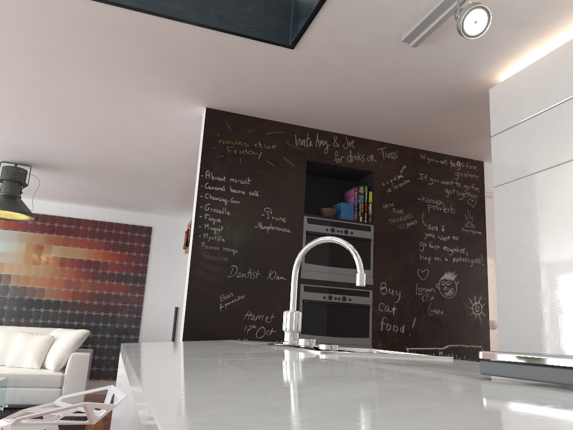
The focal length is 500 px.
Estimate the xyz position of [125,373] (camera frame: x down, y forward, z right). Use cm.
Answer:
(59, 186, -60)

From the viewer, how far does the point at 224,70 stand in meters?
3.07

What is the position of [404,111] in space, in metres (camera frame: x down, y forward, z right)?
(-0.73, 3.49, 0.83)

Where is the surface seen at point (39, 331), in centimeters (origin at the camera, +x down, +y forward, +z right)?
(137, 587, -292)

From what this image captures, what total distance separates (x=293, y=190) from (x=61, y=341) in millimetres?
3489

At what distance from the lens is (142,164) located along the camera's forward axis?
16.4ft

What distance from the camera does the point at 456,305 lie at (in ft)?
13.1

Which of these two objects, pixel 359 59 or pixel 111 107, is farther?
pixel 111 107

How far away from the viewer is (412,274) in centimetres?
390

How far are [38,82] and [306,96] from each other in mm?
1827

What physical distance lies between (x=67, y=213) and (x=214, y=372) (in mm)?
6715

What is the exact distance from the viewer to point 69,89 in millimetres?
3462

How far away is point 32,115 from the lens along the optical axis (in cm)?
394

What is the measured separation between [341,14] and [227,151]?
1.43m

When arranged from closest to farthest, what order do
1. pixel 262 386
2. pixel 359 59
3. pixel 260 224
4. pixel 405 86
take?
pixel 262 386 < pixel 359 59 < pixel 405 86 < pixel 260 224

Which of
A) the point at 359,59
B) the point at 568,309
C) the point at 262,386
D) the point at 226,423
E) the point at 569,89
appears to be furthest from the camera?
the point at 359,59

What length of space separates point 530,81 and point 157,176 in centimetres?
383

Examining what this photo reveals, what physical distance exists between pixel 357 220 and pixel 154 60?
1.88m

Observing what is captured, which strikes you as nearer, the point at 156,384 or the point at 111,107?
the point at 156,384

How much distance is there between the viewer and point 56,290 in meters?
6.66

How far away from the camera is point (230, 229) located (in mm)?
3490

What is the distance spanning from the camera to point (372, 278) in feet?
12.4

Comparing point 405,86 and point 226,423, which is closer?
point 226,423
